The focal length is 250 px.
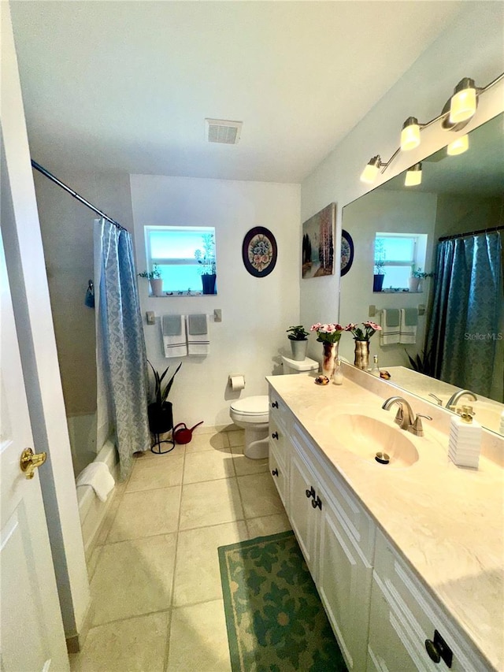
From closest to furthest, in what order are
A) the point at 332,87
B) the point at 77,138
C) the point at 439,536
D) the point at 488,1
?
the point at 439,536 < the point at 488,1 < the point at 332,87 < the point at 77,138

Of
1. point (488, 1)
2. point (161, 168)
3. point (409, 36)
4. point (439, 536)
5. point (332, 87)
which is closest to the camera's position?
point (439, 536)

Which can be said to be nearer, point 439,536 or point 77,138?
point 439,536

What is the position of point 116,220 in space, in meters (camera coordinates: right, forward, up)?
(-1.19, 2.18, 1.00)

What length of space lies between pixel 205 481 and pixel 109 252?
182 centimetres

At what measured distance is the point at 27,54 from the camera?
106cm

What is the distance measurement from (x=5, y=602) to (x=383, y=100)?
2435 mm

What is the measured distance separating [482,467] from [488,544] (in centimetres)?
34

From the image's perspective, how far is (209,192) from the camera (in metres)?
2.27

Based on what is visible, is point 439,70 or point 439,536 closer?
point 439,536

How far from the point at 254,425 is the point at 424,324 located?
54.9 inches

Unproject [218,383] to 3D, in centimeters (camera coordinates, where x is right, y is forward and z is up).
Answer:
(-34, 255, -48)

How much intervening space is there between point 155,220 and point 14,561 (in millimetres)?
2266

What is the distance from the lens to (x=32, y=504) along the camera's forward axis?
779mm

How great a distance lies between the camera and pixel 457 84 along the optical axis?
0.90m

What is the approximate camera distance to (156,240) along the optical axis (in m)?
2.32

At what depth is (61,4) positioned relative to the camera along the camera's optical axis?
2.90 ft

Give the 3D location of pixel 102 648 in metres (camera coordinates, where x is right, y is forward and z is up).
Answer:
(-0.61, 1.01, -1.27)

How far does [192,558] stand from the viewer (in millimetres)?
1347

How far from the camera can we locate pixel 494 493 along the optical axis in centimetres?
72

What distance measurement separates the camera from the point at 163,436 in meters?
2.42

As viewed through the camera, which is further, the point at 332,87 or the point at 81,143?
the point at 81,143

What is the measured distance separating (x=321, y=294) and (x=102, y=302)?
1670 mm
